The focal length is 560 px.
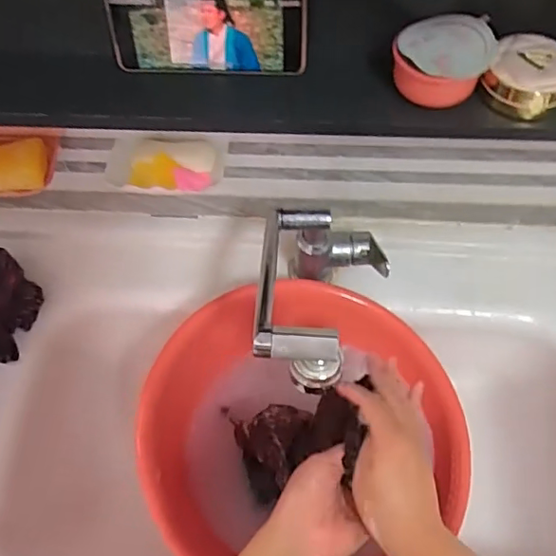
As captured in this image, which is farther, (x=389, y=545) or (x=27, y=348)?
(x=27, y=348)

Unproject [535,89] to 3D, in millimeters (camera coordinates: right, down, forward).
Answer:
(211, -154, 457)

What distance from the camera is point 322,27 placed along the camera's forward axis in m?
0.494

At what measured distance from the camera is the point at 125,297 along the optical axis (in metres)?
0.756

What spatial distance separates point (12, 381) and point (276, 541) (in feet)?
1.458

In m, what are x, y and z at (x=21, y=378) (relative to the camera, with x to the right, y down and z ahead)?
(-0.325, 0.127, 0.707)

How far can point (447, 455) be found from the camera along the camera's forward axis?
2.133 ft

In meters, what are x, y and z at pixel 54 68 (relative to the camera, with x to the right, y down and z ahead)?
(-0.334, -0.313, 0.835)

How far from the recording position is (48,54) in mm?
823

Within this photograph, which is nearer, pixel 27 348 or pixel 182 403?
pixel 182 403

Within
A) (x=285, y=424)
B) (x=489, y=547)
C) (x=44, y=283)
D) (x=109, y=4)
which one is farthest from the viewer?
(x=44, y=283)

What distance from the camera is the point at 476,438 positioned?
74.1 centimetres

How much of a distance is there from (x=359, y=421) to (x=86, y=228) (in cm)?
48.0

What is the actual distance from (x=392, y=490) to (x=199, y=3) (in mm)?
418

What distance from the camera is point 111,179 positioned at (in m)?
0.617

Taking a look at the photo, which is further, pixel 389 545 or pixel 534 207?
pixel 534 207

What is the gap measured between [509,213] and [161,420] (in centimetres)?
49.6

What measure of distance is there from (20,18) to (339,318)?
1.971 ft

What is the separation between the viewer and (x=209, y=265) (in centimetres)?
77.3

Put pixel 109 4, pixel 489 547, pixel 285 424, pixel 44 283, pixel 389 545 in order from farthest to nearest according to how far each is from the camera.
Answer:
pixel 44 283, pixel 489 547, pixel 285 424, pixel 109 4, pixel 389 545

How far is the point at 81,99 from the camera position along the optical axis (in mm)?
885

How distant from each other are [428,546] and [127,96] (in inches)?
31.82

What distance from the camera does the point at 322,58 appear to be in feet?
1.681
